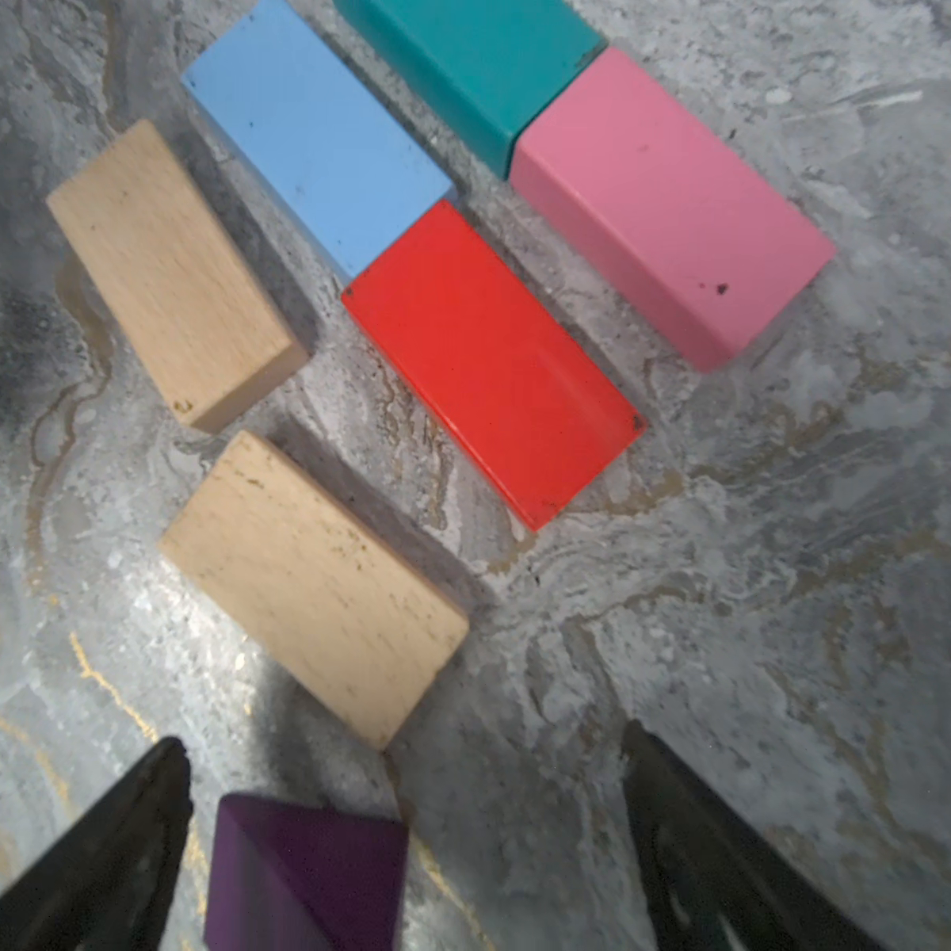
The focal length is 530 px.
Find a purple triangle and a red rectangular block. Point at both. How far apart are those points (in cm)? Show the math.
Purple triangle: pixel (305, 880), depth: about 9.3 cm
Red rectangular block: pixel (495, 368), depth: about 10.6 cm
Difference across the image: about 9.3 cm
Depth difference = 10.6 - 9.3 = 1.3 cm
Distance = sqrt(difference across the image^2 + depth difference^2) = sqrt(9.3^2 + 1.3^2) = 9.4 cm
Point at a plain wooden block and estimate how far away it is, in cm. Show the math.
Position in the image: (184, 295)
Edges: (92, 160), (253, 403)
Span in pixels = sqrt((253 - 92)^2 + (403 - 160)^2) = 291 px
True span: about 6.0 cm
Distance from the camera = focal length * true span / span in pixels = 530 * 6.0 / 291 = 10.9 cm
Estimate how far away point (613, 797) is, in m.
0.110
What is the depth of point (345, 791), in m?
0.113
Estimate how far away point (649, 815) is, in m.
0.087
